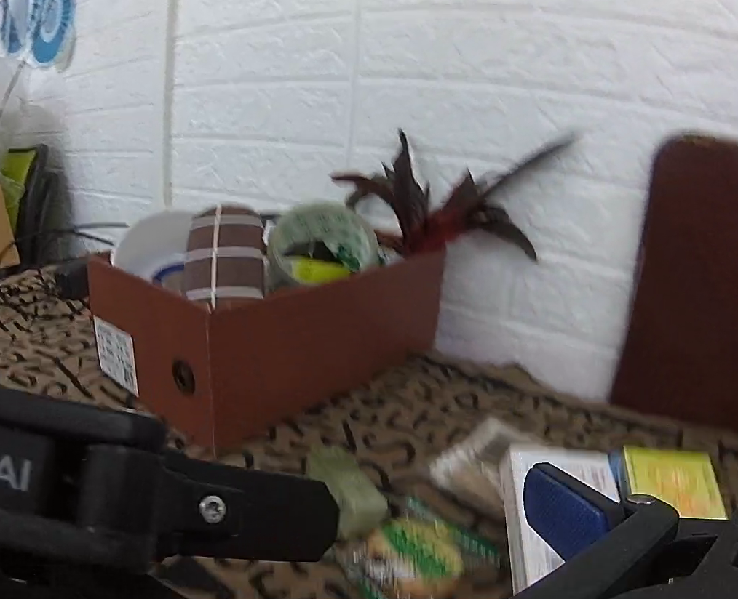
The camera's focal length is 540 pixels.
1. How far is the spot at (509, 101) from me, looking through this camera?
485 mm
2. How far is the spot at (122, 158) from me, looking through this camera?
841 mm
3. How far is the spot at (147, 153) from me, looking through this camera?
798 mm
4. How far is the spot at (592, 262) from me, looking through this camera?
476 mm
